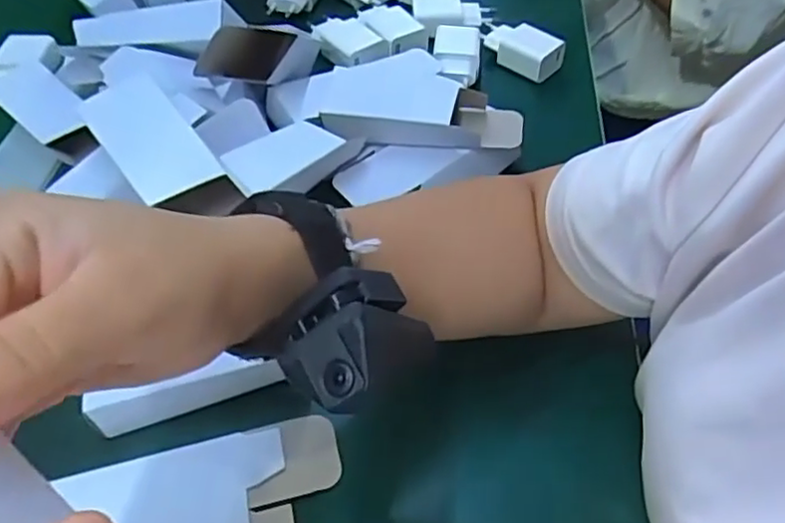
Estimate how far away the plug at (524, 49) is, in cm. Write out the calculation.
Edge pixels: (489, 32), (561, 67)
Real span ≈ 7.0 cm
Apparent span = √((561 − 489)² + (67 − 32)²) = 80 px
Focal length ≈ 670 px
Distance from the camera = focal length × real span / apparent span = 670 × 7.0 / 80 = 58.6 cm
